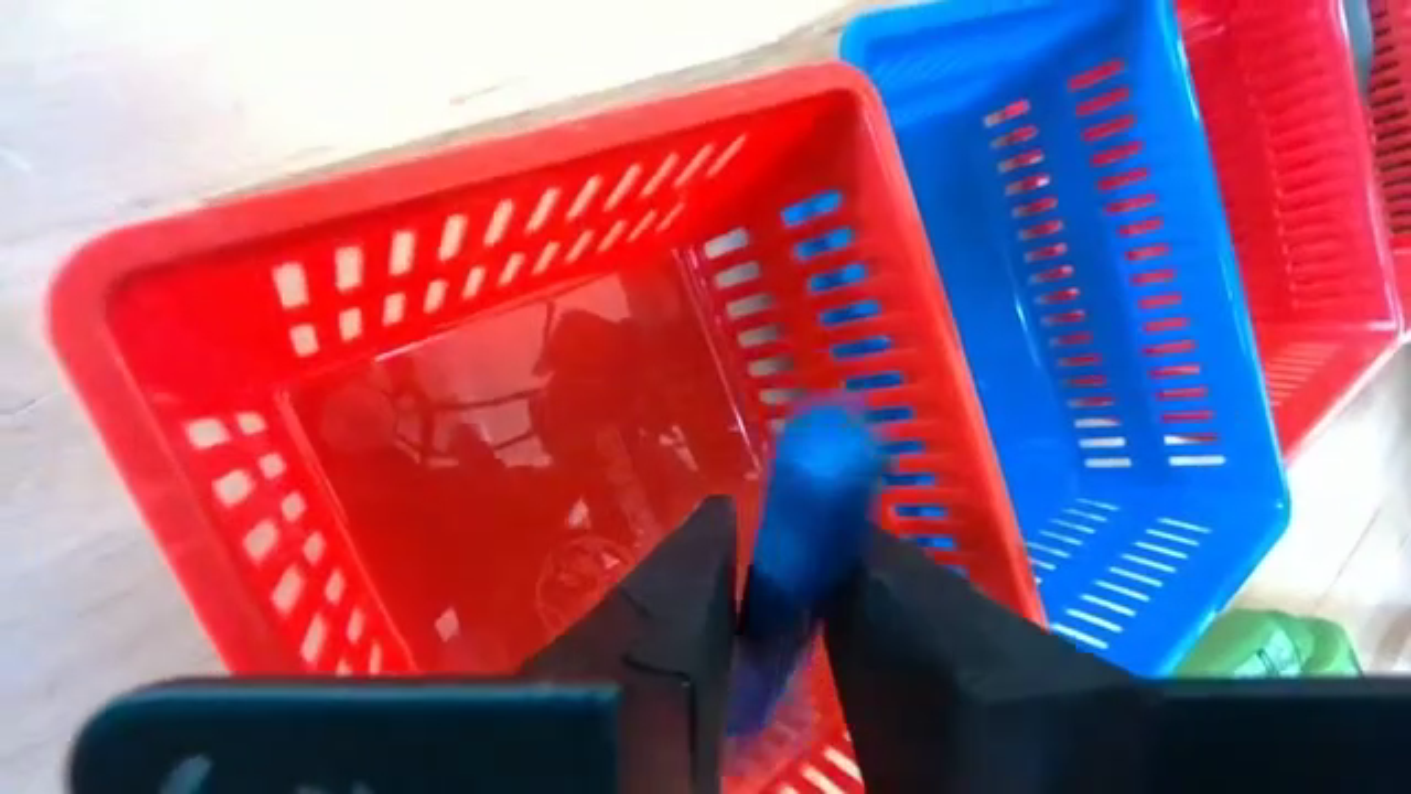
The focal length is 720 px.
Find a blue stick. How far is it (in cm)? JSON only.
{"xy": [803, 519], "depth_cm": 7.7}
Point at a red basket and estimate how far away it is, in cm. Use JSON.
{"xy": [199, 287], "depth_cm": 7.7}
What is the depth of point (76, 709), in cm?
10.7
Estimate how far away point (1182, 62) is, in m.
0.17
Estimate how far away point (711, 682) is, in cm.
7.0
